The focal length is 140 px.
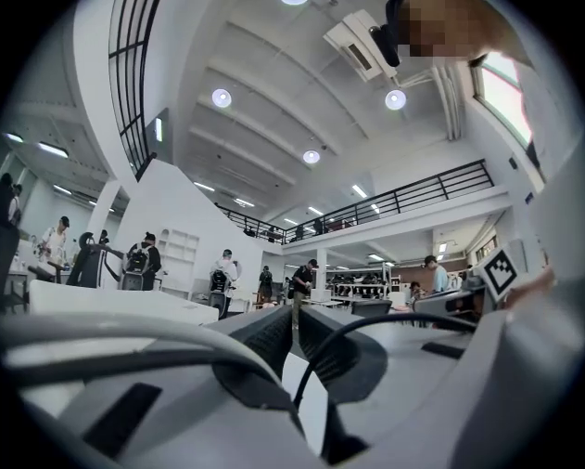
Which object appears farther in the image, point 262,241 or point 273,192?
point 273,192

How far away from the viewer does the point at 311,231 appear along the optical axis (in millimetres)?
6721

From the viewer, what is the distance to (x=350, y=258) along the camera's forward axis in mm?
6483

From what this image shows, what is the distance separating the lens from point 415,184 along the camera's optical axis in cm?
287.2

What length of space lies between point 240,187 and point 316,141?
476.9 cm

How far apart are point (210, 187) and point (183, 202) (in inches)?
192.91

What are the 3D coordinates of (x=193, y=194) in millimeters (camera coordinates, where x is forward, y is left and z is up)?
(3323, 2732, 1103)

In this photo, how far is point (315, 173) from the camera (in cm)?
619.5

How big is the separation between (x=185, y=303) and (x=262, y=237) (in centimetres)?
663.0

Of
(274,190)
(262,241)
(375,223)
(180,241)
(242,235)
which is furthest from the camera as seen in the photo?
(274,190)

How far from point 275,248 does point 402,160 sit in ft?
19.895

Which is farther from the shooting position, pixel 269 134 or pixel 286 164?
pixel 286 164

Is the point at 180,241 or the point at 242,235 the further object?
the point at 242,235

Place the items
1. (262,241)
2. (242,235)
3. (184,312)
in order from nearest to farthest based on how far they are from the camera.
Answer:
(184,312) → (242,235) → (262,241)

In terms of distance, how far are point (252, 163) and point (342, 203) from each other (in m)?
4.929

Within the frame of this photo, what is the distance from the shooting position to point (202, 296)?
2.912 m

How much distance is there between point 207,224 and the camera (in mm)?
3459

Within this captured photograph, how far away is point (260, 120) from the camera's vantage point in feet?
13.859

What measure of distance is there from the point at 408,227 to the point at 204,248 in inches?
199.21

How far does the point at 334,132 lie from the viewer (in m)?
4.392

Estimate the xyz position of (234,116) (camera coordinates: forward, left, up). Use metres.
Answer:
(3.903, 2.079, 4.190)

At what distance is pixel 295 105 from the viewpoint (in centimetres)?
365.3

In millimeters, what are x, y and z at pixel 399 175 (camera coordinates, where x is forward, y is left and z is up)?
(3443, -3213, 1777)
